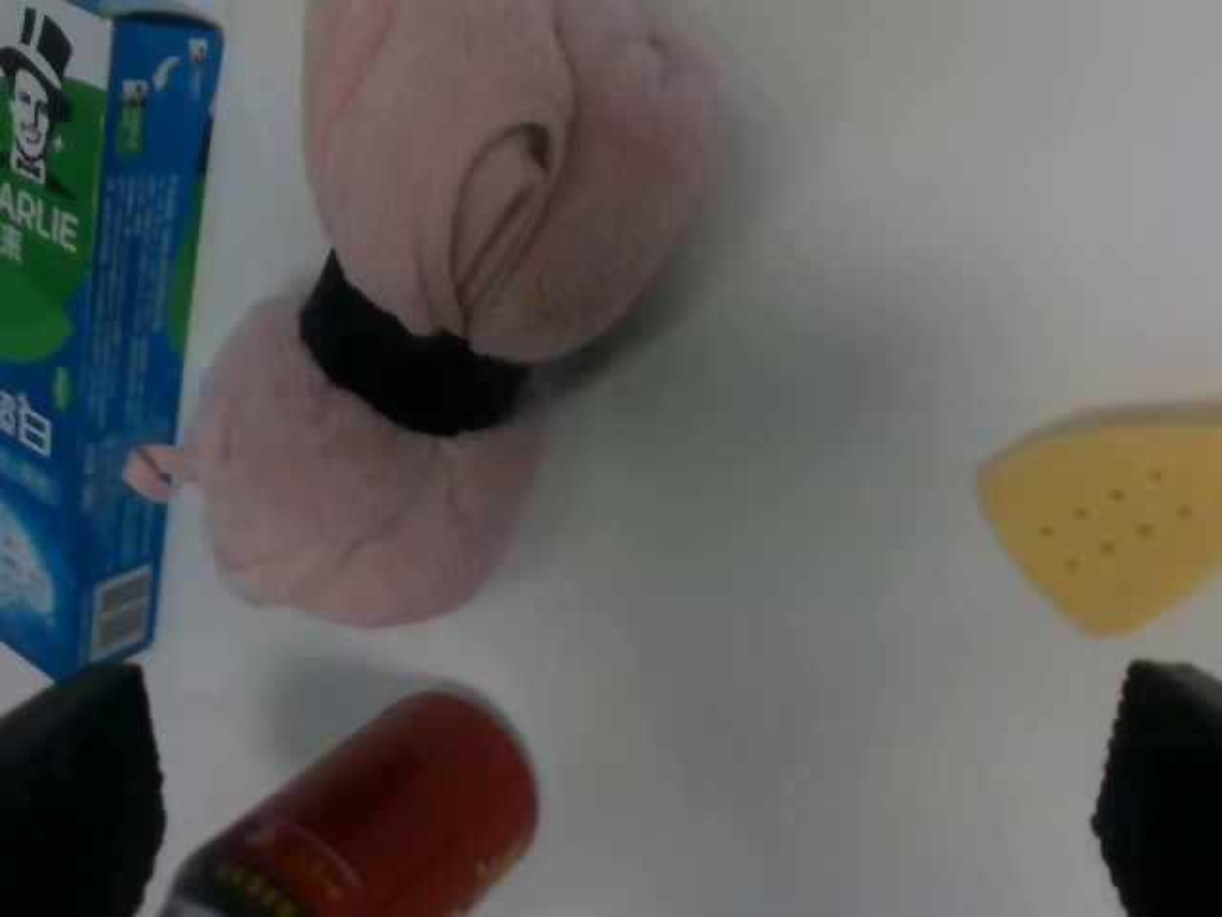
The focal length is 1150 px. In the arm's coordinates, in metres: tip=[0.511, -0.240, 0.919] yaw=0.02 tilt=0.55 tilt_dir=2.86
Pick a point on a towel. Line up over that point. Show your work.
Towel: at (457, 211)
Where the gripper would land: (1019, 430)
Gap right in the picture ≈ -0.102 m
Gap up in the picture ≈ 0.053 m
Picture right, in the arm's axes = (cos(yaw), sin(yaw)) = (cos(0.02), sin(0.02)) = (1.000, 0.020)
Picture up, in the arm's axes = (-sin(yaw), cos(yaw)) = (-0.020, 1.000)
Move = gap right × picture right + gap up × picture up = -0.102 × (1.000, 0.020) + 0.053 × (-0.020, 1.000) = (-0.103, 0.051) m
Goal = tip + move = (0.511, -0.240) + (-0.103, 0.051) = (0.408, -0.189) m
Length of the move = √((-0.103)² + 0.051²) = 0.115 m
Lined up already (within 0.02 m)? 0.115 ≥ 0.02, so no
